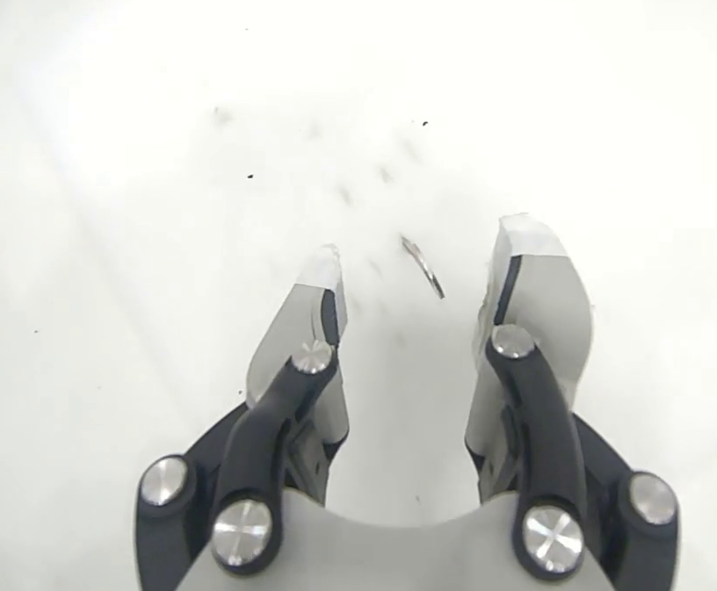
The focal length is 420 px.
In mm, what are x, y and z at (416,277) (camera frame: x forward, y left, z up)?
(150, -22, 7)

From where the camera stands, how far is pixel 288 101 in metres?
0.166

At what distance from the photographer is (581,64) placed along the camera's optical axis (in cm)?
14.1

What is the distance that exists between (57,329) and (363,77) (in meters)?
0.173

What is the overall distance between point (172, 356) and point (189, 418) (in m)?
0.025

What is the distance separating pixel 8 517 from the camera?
0.194 metres

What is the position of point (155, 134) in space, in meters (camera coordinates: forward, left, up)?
(0.181, 0.089, 0.071)

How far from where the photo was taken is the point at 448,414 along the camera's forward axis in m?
0.145

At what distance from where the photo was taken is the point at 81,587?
182mm

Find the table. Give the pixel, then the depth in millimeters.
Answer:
(607, 25), 140 millimeters

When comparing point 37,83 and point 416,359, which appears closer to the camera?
point 416,359

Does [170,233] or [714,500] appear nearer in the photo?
[714,500]

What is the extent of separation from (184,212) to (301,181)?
0.053 m

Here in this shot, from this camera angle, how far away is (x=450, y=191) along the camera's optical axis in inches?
5.86

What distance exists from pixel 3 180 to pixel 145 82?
9.2 centimetres

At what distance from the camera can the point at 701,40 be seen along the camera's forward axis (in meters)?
0.133

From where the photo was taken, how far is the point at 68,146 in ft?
0.637

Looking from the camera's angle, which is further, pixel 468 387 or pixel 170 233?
pixel 170 233
